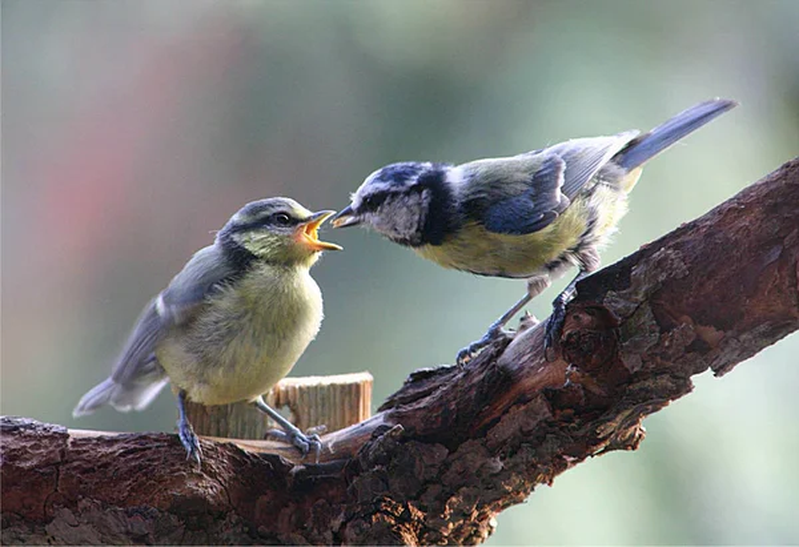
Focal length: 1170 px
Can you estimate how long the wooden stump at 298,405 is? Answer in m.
0.051 m
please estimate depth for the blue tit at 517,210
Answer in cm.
30.5 cm
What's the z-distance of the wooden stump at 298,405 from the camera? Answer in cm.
33.1 cm
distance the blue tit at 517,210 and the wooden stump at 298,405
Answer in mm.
84 mm
